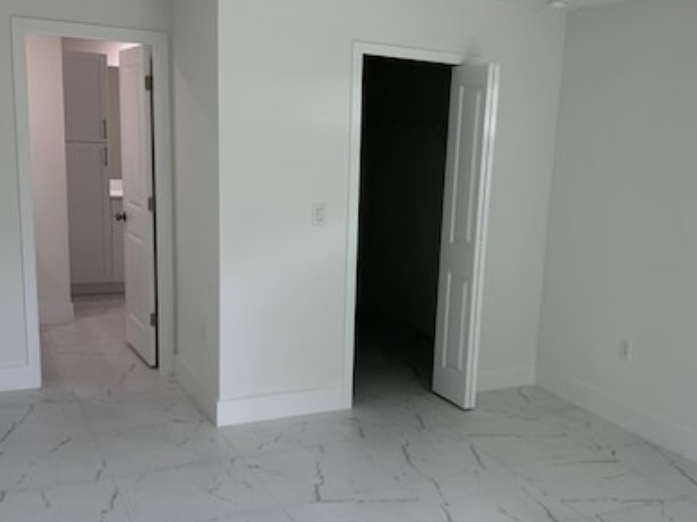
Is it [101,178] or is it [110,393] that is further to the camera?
[101,178]

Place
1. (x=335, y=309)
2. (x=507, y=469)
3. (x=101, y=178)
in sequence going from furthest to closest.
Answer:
(x=101, y=178) → (x=335, y=309) → (x=507, y=469)

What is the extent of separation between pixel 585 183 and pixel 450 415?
1.59 metres

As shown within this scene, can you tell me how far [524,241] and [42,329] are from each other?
12.0 ft

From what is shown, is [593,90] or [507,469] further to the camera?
[593,90]

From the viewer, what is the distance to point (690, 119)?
13.1ft

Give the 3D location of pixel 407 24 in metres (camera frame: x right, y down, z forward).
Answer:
(0.33, -1.29, 4.44)

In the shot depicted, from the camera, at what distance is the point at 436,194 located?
6229 millimetres

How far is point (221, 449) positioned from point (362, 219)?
3.60m

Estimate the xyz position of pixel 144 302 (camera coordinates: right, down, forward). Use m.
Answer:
(-1.31, 0.27, 5.35)

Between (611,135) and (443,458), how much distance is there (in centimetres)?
207

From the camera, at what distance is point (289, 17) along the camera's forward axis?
13.6 ft

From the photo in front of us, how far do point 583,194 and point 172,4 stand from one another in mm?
2624

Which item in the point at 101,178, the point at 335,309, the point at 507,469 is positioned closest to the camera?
the point at 507,469

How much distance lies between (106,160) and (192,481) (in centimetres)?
416

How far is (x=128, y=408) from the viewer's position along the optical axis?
4589 mm

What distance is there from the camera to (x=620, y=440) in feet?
14.0

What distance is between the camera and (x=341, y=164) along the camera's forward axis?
4.40 metres

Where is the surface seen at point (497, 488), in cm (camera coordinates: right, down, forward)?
(69, 105, 363)

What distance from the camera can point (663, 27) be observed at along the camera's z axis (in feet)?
13.6

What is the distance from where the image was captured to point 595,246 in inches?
183

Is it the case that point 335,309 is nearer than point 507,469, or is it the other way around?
point 507,469

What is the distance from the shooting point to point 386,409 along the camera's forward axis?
15.3 ft
